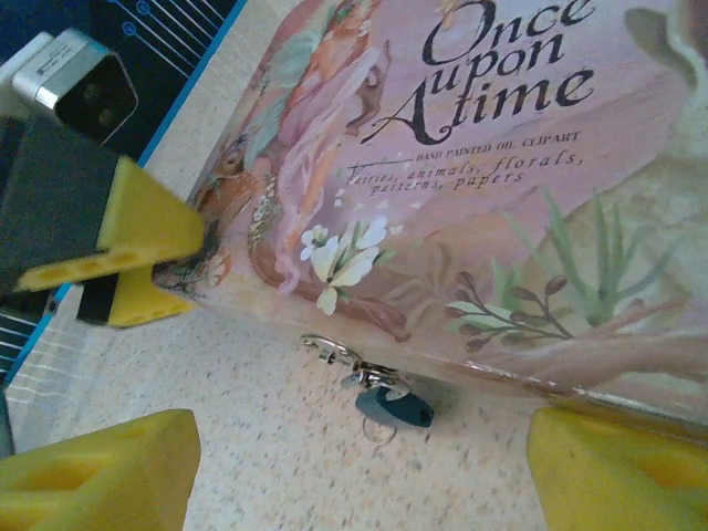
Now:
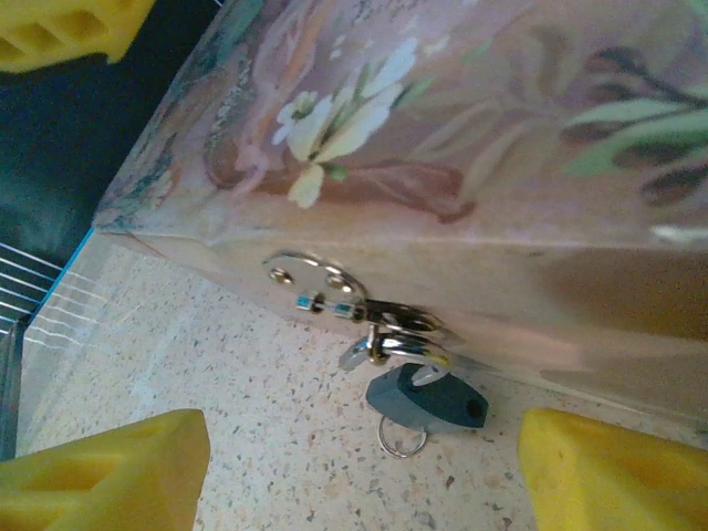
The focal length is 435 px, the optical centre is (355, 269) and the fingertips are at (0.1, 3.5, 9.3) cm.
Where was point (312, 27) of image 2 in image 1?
[320, 170]
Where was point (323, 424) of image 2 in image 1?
[332, 417]
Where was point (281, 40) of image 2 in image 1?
[297, 170]
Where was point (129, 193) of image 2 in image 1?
[184, 262]
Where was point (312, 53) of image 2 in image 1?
[321, 194]
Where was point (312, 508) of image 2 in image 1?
[332, 478]
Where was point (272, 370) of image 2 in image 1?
[284, 385]
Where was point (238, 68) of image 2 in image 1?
[264, 180]
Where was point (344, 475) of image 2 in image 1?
[353, 450]
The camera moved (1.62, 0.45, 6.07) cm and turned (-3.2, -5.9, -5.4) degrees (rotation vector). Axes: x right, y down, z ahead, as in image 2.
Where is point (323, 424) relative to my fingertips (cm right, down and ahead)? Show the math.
Same point in image 1: (332, 417)
Lens distortion: small
With the camera's turn undone = (332, 417) rotated by (3.2, 5.9, 5.4) degrees = (364, 389)
Parallax in x = 364 - 323 = 41 px
Pixels from centre = 364 - 355 = 9 px
Depth = (focal length * move right - pixels from centre * move ahead) / parallax = (435 * 1.62 - 9 * 6.07) / 41 = (704.7 - 54.63) / 41 = 650.07 / 41 = 15.9 cm
Right of the camera = (x - centre x) * depth / focal length = (323 - 355) * 15.9 / 435 = -1.2 cm
Down from the camera = (y - centre y) * depth / focal length = (424 - 269) * 15.9 / 435 = 5.7 cm
Offset = (right, down, depth) - fingertips = (-1.2, 5.7, 15.9) - (0.1, 3.5, 9.3) = (-1.3, 2.2, 6.6) cm
Is that point where the fingertips would close? no
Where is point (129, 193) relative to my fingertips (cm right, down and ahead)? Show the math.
Same point in image 1: (184, 262)
Lens distortion: small
With the camera's turn undone = (184, 262) rotated by (3.2, 5.9, 5.4) degrees = (236, 225)
Parallax in x = 236 - 129 = 107 px
Pixels from centre = 236 - 355 = -119 px
Depth = (focal length * move right - pixels from centre * move ahead) / parallax = (435 * 1.62 - (-119) * 6.07) / 107 = (704.7 - (-722.33)) / 107 = 1427.03 / 107 = 13.3 cm
Right of the camera = (x - centre x) * depth / focal length = (129 - 355) * 13.3 / 435 = -6.9 cm
Down from the camera = (y - centre y) * depth / focal length = (193 - 269) * 13.3 / 435 = -2.3 cm
Offset = (right, down, depth) - fingertips = (-6.9, -2.3, 13.3) - (0.1, 3.5, 9.3) = (-7.0, -5.8, 4.0) cm
Is that point where the fingertips would close? no
